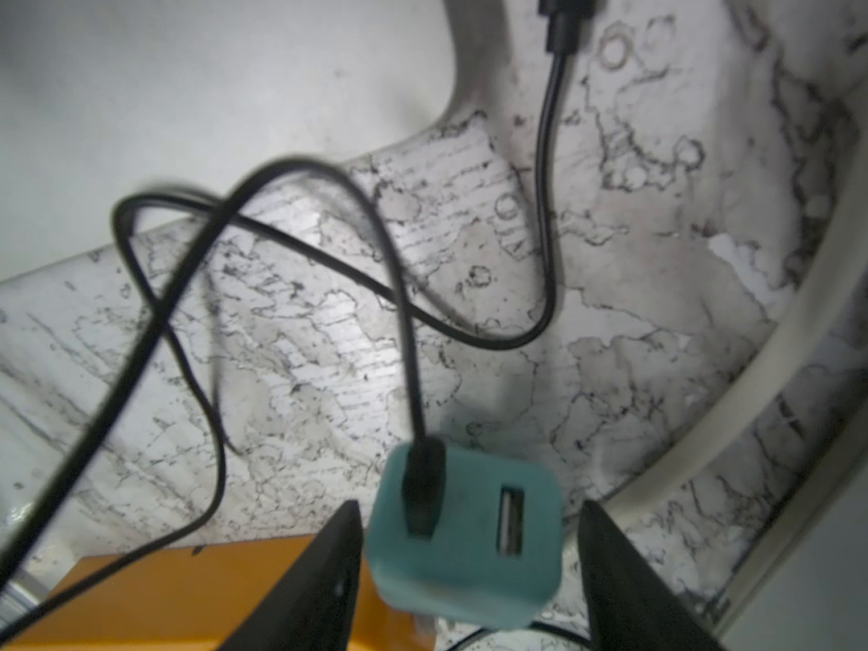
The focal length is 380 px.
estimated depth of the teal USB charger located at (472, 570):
0.08m
